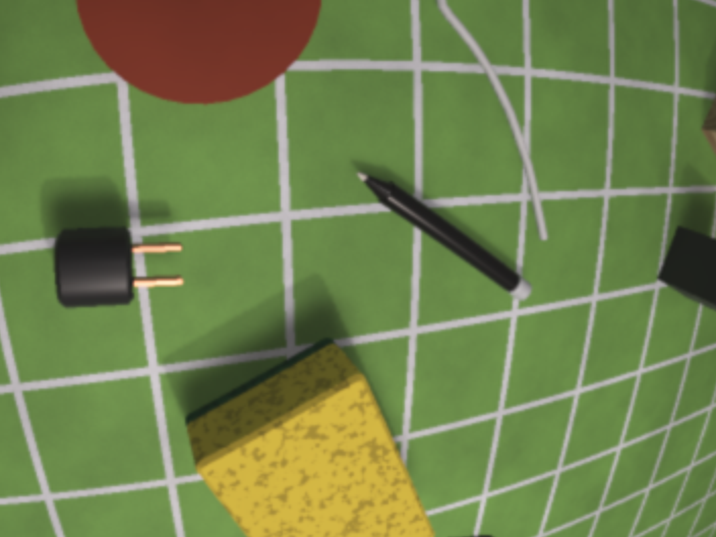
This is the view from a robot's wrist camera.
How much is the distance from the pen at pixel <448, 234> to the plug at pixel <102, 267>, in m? 0.141 m
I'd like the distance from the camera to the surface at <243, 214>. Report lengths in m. 0.218 m
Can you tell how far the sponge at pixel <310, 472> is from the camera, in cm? 21.9 cm
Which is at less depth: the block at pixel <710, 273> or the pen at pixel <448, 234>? the pen
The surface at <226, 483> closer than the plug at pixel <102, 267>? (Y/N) N
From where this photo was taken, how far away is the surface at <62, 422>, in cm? 21.2 cm
